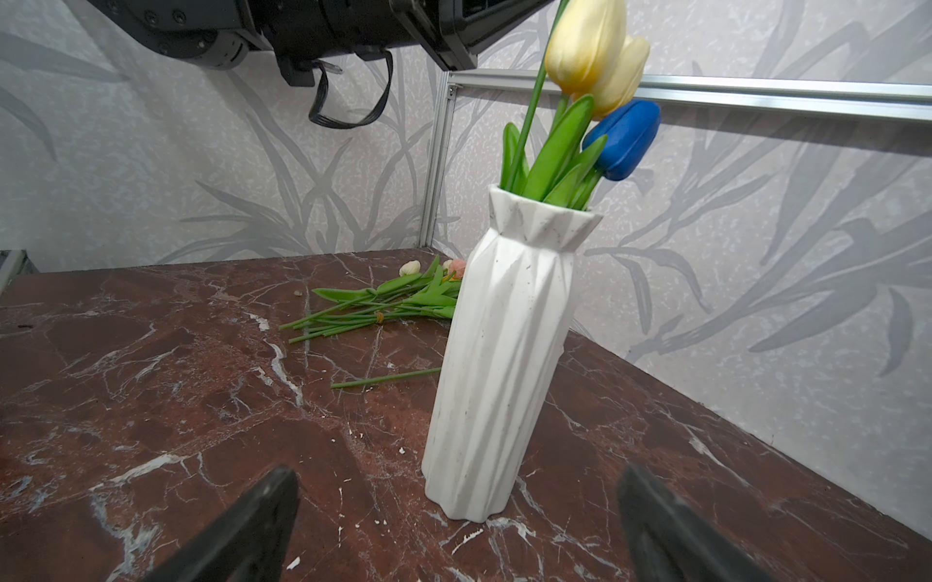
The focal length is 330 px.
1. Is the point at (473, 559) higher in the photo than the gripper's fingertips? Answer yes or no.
no
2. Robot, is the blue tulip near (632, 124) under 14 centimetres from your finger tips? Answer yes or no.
no
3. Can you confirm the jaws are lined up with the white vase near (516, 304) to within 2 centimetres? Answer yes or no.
no
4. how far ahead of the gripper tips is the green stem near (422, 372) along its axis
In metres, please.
0.272
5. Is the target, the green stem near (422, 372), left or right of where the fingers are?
left
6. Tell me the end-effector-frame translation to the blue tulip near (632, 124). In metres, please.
right by 0.102, up by 0.084, forward by 0.140
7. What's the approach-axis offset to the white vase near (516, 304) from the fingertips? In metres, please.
0.110
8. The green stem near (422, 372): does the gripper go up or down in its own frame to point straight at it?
down
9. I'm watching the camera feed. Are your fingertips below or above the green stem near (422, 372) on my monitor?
below
